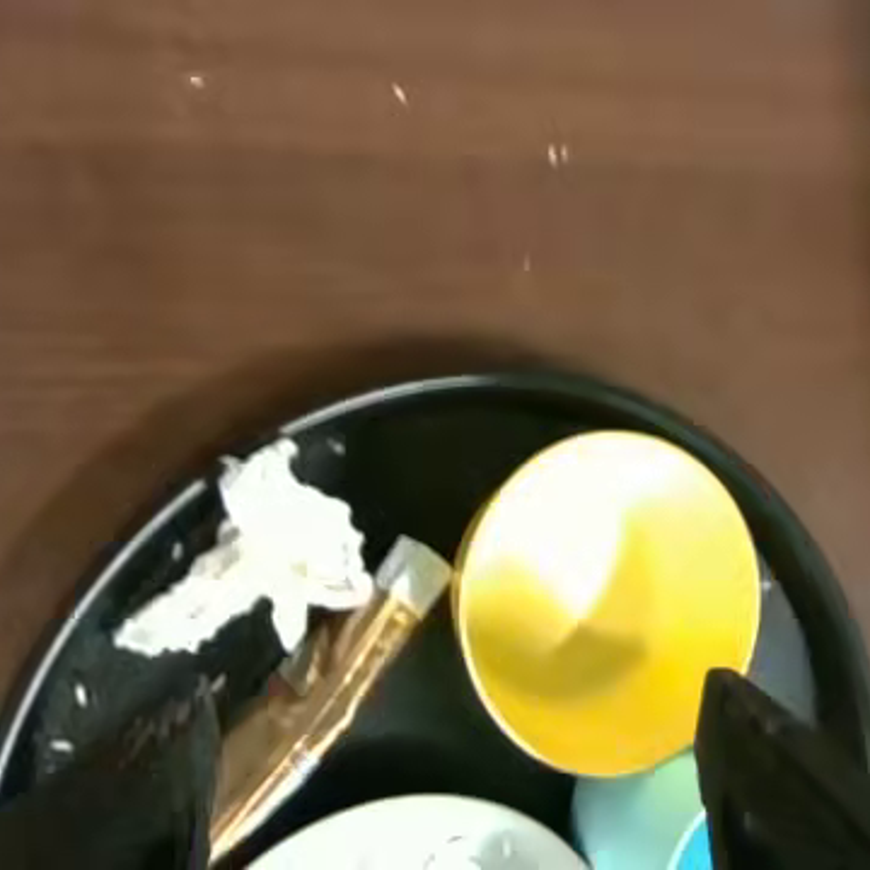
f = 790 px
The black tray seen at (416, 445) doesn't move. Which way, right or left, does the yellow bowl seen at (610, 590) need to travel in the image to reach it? left
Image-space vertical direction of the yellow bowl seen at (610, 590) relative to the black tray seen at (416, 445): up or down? down
